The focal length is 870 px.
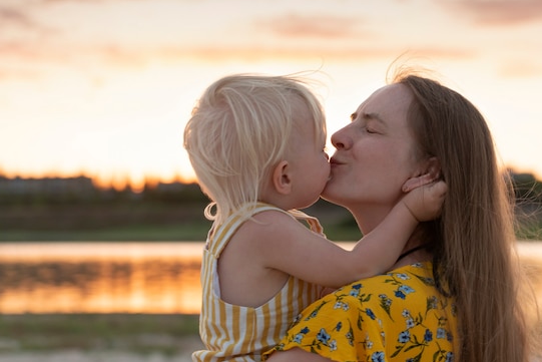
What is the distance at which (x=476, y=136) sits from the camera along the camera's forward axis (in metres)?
2.58

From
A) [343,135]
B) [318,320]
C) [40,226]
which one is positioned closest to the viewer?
[318,320]

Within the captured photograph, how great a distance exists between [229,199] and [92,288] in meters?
18.2

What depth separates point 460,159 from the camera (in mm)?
2555

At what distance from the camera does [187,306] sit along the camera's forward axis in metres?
16.1

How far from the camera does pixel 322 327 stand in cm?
228

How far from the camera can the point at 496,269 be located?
257 centimetres

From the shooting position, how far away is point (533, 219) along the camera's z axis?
3244 mm

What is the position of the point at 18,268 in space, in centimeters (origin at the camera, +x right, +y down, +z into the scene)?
(-774, 267, 2663)

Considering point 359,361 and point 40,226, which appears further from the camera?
point 40,226

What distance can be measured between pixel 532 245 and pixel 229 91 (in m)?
1.51

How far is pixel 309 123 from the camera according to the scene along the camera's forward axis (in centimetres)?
259

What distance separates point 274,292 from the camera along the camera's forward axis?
8.02ft

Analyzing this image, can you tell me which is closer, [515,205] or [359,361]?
[359,361]

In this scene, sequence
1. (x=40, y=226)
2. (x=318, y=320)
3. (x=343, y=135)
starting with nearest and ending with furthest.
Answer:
(x=318, y=320) → (x=343, y=135) → (x=40, y=226)

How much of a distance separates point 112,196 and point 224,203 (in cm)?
6020

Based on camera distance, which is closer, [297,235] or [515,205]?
[297,235]

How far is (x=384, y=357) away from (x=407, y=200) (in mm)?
515

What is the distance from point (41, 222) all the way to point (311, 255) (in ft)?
199

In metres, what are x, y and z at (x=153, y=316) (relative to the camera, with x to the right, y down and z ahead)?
(-1.91, 2.20, 14.10)

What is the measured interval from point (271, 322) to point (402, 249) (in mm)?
459

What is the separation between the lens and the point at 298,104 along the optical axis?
8.49 feet

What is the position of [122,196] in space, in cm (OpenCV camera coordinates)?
(-1049, 106, 6140)
